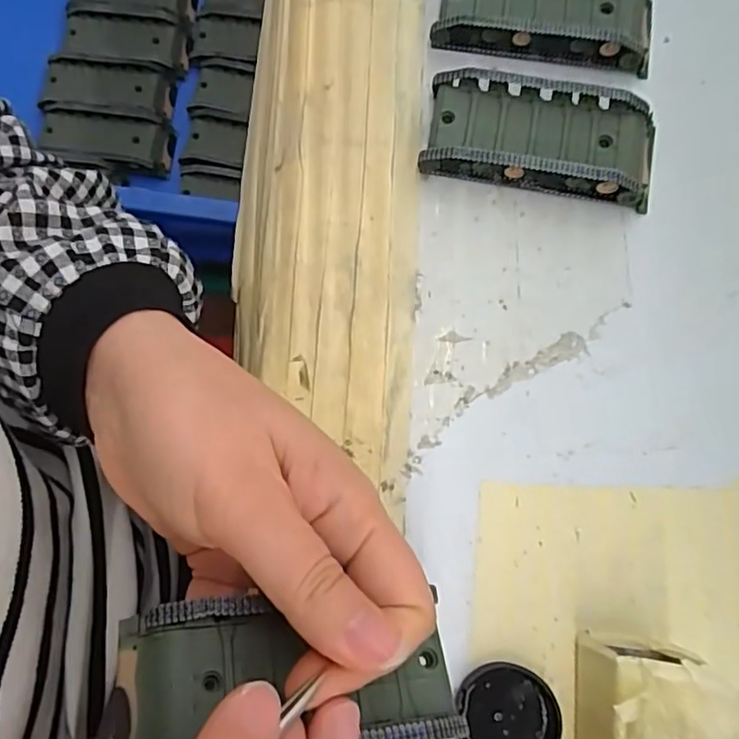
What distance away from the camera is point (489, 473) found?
240mm

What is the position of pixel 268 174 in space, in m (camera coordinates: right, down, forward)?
(-0.044, -0.085, 0.261)

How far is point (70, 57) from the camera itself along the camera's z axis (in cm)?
44.6

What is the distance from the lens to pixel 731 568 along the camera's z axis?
237 mm

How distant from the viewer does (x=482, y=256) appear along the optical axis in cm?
26.1

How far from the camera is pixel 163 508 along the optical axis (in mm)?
159

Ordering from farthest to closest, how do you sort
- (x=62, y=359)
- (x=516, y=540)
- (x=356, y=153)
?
1. (x=356, y=153)
2. (x=516, y=540)
3. (x=62, y=359)

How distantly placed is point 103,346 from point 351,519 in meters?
0.094

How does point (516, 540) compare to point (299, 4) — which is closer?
point (516, 540)

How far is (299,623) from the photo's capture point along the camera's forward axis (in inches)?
6.03

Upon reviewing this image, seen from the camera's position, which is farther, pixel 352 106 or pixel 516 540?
pixel 352 106

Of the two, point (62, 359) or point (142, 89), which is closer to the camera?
point (62, 359)

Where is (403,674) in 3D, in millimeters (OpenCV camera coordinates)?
(10, 92, 181)

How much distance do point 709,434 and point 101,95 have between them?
0.451 metres

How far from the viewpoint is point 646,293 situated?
0.264 meters

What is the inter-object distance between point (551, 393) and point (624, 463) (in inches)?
1.50

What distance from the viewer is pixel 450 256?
261 mm

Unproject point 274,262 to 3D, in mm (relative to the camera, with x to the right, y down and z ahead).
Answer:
(-40, -44, 248)

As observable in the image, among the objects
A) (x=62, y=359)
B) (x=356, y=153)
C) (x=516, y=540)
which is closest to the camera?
(x=62, y=359)

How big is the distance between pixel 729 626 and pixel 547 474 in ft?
0.273

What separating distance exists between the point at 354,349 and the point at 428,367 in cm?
3.1

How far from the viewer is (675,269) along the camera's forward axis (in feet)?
0.882

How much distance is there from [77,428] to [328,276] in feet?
0.377
